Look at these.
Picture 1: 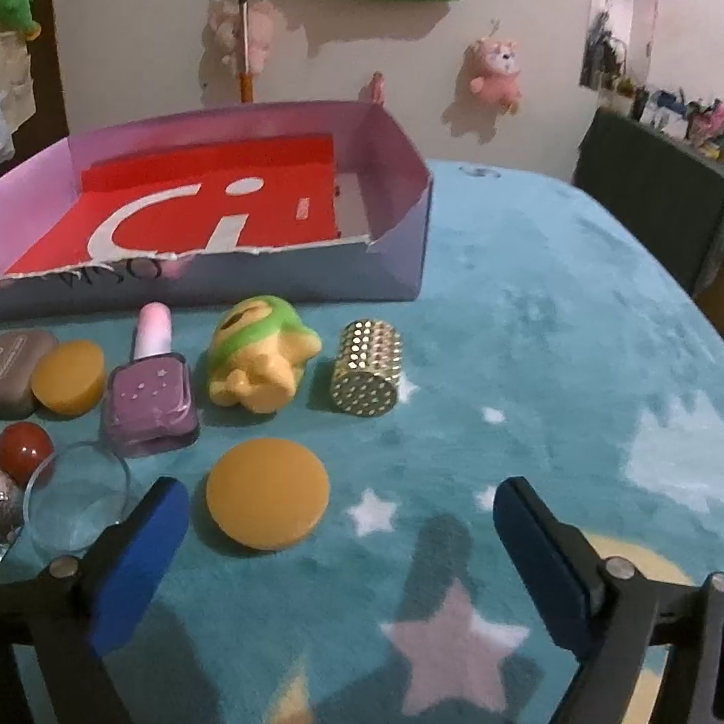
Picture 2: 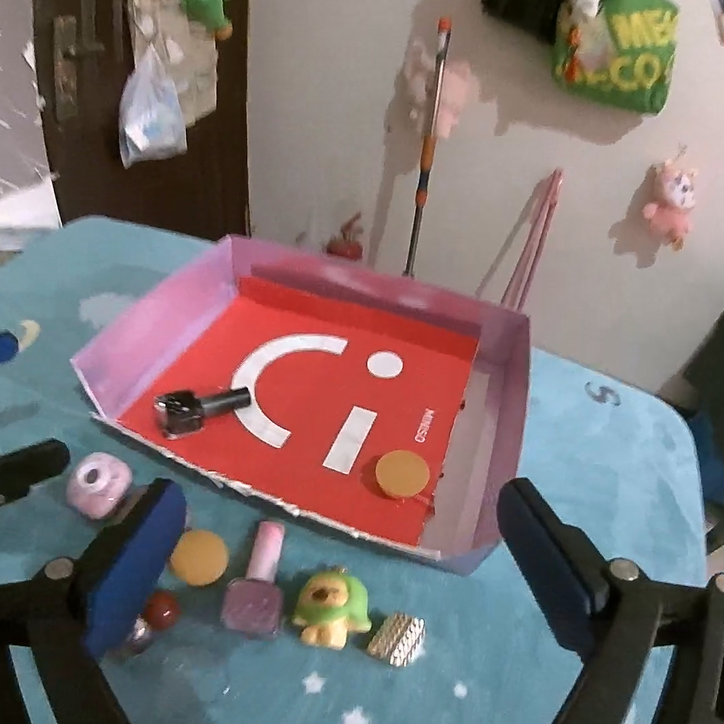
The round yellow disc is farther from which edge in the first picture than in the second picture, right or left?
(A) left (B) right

B

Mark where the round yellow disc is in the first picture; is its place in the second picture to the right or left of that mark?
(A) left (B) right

B

